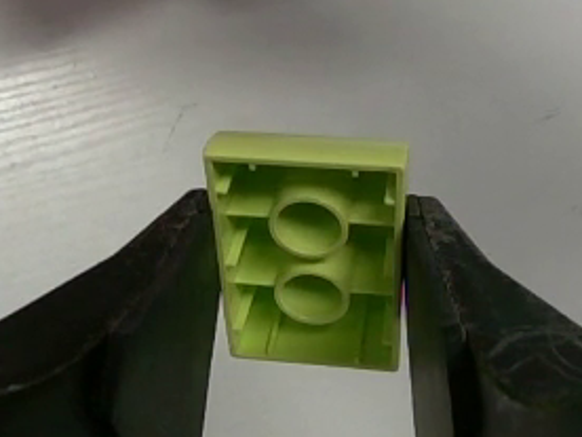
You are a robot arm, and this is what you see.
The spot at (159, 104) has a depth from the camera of 359 millimeters.
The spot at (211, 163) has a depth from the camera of 133 millimeters.
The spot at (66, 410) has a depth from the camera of 69 millimeters.
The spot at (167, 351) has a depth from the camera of 103 millimeters.
